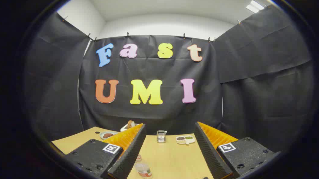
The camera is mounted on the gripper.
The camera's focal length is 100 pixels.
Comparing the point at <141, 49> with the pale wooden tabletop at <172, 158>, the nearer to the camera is the pale wooden tabletop at <172, 158>.
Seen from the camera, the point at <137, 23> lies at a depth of 152.7 centimetres.
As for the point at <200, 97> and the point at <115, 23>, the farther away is the point at <115, 23>.
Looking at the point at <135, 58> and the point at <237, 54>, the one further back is the point at <135, 58>.
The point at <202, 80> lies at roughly 108.4 centimetres from the camera.
